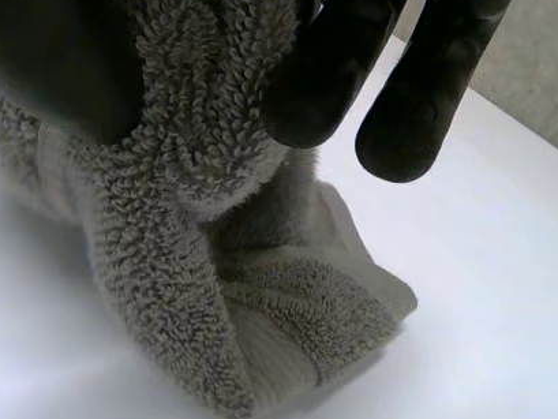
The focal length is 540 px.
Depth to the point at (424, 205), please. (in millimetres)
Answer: 431
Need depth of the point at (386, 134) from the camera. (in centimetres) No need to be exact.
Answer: 11
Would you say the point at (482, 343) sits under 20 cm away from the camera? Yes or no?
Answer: no
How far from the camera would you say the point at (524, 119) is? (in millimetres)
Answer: 693
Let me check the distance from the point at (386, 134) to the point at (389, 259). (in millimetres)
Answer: 251
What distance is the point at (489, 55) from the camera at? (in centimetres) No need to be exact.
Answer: 71
